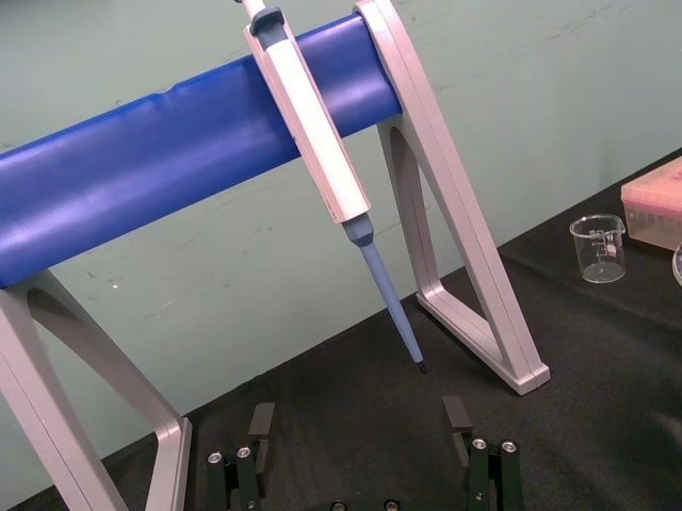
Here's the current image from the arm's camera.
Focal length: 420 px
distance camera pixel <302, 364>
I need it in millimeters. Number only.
400
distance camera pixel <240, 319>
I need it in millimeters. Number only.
682
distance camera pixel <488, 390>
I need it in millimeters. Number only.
287
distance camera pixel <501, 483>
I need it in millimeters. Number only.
126
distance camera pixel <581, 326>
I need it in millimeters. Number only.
303
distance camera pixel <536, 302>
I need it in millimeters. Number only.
341
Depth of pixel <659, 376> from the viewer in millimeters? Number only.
244
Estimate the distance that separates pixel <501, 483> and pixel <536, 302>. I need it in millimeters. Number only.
243
